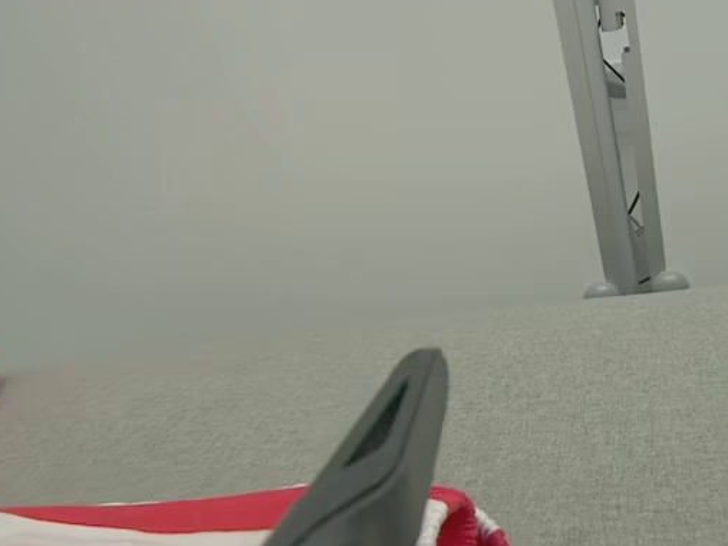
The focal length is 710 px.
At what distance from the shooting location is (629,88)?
60.0cm

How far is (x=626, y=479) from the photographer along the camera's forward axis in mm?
268

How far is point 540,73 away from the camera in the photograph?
0.621m

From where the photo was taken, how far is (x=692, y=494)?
0.247 m

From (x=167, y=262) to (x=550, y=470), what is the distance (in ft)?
2.131

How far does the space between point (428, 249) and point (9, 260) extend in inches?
19.32

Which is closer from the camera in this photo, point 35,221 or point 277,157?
point 277,157

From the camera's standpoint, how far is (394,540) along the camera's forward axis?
0.087m

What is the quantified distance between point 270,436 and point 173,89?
46.6cm

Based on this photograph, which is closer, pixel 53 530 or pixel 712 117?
pixel 53 530

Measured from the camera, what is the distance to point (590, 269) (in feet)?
2.271

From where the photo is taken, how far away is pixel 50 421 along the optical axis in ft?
1.681

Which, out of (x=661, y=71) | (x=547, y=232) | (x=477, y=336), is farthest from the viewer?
(x=547, y=232)

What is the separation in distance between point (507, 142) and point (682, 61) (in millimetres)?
178

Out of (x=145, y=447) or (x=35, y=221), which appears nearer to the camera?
(x=145, y=447)

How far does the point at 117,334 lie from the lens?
3.084 ft

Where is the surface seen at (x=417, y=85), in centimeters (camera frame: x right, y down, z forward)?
(4.7, -17.4, 66.7)

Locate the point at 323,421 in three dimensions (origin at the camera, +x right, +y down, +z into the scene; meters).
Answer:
(-0.019, 0.075, 0.387)

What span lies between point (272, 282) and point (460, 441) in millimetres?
526

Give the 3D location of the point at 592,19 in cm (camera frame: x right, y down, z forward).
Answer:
(19.1, -22.1, 58.4)

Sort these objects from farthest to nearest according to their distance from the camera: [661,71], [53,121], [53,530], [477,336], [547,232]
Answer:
[53,121], [547,232], [661,71], [477,336], [53,530]

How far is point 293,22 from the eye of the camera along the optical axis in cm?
68.1

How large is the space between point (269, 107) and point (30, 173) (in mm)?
291
